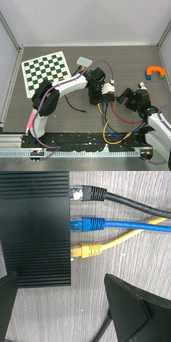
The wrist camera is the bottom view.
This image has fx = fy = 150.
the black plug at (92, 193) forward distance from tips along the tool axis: 5.0 centimeters.
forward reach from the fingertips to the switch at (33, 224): 2.8 centimeters.
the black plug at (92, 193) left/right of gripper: Right.
